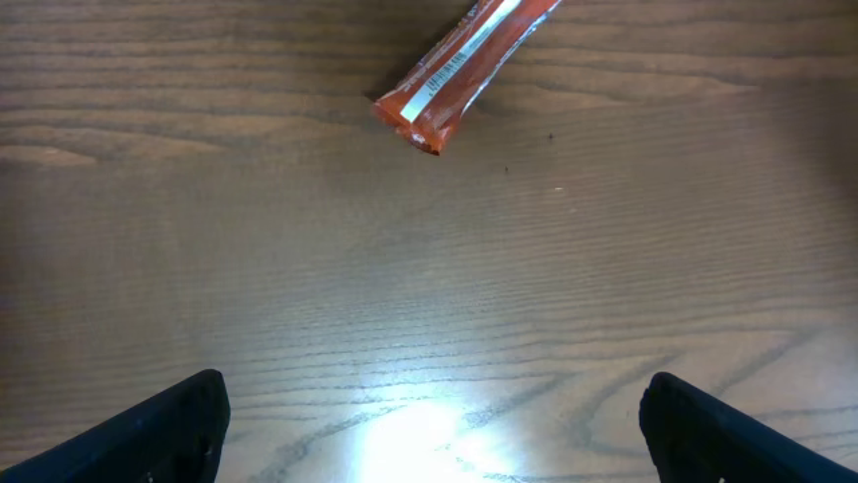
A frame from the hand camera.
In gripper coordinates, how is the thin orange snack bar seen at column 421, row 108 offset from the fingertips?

0.6 cm left; 3.0 cm up; 19.8 cm forward

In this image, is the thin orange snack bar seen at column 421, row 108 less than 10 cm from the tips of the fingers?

No

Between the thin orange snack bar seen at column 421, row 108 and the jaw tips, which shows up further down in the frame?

The jaw tips

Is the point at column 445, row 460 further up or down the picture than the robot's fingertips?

Down

